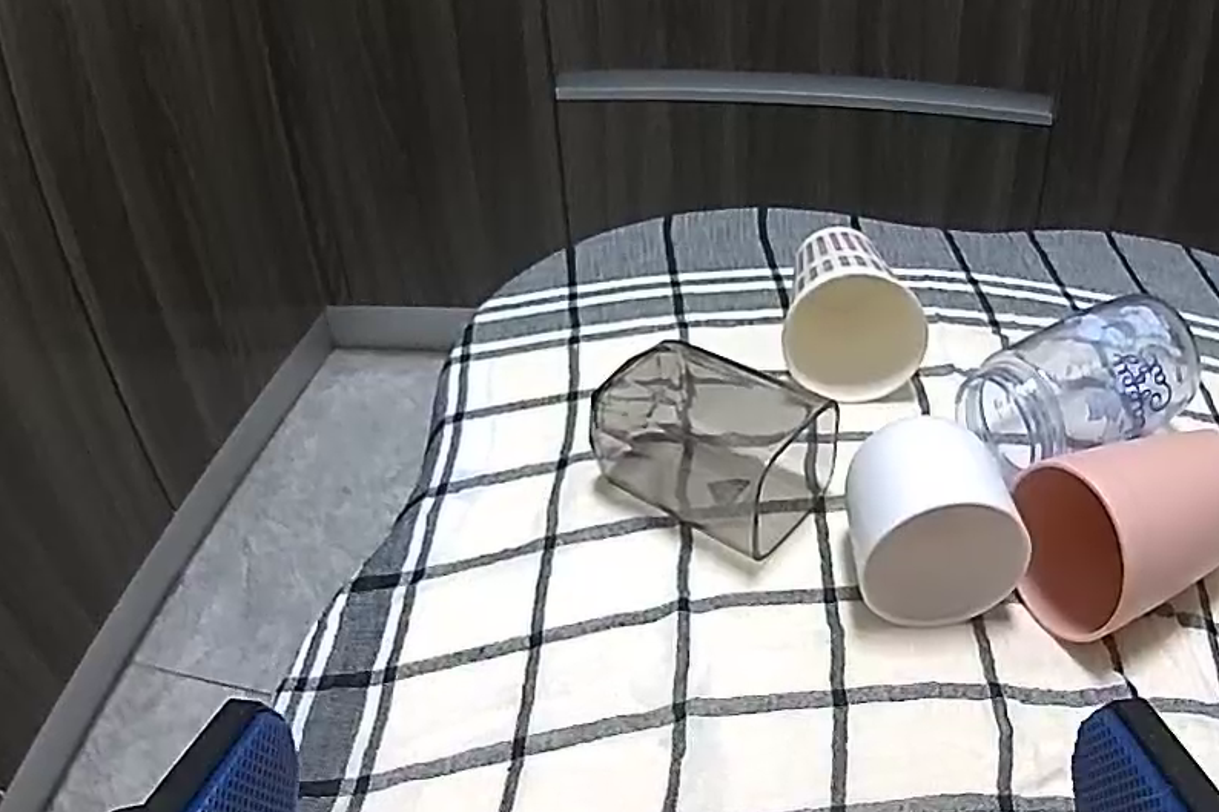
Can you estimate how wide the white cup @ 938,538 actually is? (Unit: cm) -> 6.4
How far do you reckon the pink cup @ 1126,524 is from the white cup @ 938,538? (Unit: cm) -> 7.2
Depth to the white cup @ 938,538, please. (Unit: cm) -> 34.4
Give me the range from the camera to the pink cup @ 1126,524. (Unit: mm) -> 321
